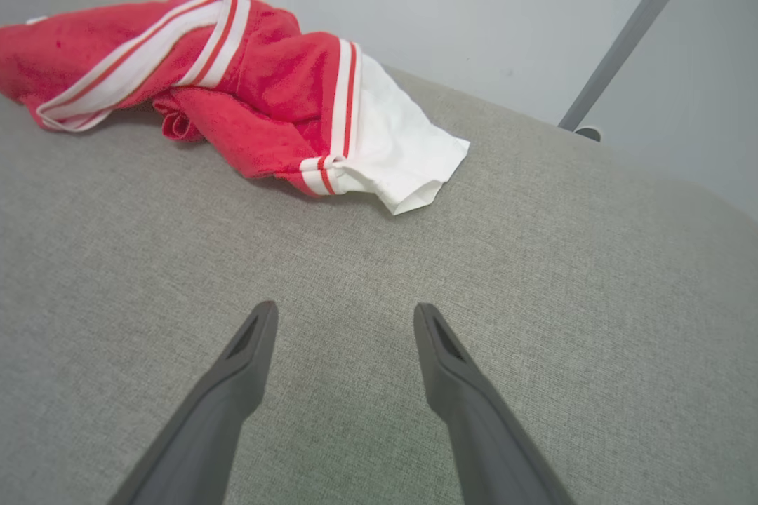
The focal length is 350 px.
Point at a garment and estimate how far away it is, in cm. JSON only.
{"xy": [229, 77], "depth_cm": 22.1}
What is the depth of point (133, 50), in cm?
20.8
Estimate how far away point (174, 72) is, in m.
0.22
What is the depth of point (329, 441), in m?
0.17
